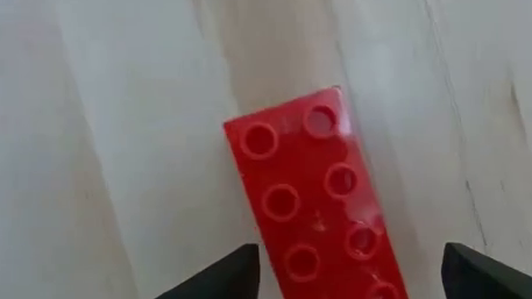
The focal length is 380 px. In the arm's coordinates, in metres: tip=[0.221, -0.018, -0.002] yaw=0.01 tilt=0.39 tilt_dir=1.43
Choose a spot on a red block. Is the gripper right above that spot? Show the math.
Red block: pixel (318, 219)
Spot straight below the gripper: (353, 259)
Offset right in the picture: about -0.011 m
Offset up in the picture: about 0.012 m
Picture right, in the arm's axes = (cos(yaw), sin(yaw)) = (cos(0.01), sin(0.01)) = (1.000, 0.010)
Picture up, in the arm's axes = (-sin(yaw), cos(yaw)) = (-0.010, 1.000)
Move = offset right * picture right + offset up * picture up = -0.011 * (1.000, 0.010) + 0.012 * (-0.010, 1.000) = (-0.011, 0.012) m
New position = tip + move = (0.221, -0.018) + (-0.011, 0.012) = (0.210, -0.006) m
Distance to move = sqrt((-0.011)^2 + 0.012^2) = 0.016 m
Lined up (within 0.02 m)? 0.016 < 0.02, so yes
